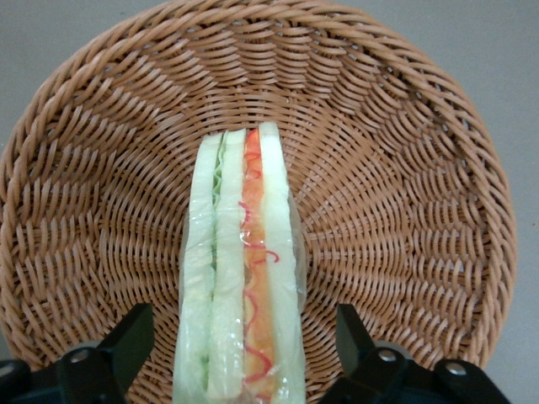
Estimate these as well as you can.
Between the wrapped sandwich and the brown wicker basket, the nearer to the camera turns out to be the wrapped sandwich.
